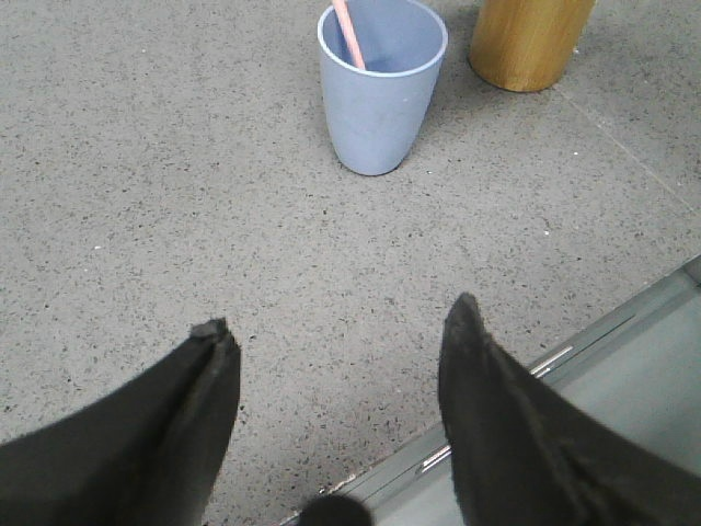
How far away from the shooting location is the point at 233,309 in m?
0.34

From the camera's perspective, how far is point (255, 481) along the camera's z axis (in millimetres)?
284

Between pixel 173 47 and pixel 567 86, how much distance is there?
0.34 metres

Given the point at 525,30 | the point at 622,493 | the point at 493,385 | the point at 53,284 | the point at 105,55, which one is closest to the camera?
the point at 622,493

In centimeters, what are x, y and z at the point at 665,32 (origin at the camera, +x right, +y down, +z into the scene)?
(29.3, -19.2, 50.5)

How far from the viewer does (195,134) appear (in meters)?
0.41

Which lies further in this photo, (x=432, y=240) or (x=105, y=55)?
(x=105, y=55)

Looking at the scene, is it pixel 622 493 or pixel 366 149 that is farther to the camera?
pixel 366 149

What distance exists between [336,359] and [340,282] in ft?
0.17

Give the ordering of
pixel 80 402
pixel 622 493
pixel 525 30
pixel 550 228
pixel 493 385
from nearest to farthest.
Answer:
pixel 622 493, pixel 493 385, pixel 80 402, pixel 550 228, pixel 525 30

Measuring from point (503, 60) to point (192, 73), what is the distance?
0.26m

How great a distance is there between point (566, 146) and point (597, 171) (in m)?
0.03

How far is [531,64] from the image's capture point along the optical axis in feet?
1.41

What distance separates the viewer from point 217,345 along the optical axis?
0.10 meters

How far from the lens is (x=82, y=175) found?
390 mm

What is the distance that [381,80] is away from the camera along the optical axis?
0.30 m

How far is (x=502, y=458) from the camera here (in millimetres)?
86

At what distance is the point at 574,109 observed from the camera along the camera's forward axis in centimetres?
44.5

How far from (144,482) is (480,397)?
0.06 m

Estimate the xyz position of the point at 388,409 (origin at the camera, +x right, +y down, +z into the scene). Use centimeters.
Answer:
(2.1, 9.7, 30.7)

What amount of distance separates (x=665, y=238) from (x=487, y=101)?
0.558 ft

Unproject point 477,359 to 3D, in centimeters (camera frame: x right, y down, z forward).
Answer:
(2.4, 2.3, 10.1)

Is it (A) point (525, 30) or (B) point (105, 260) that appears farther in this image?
(A) point (525, 30)
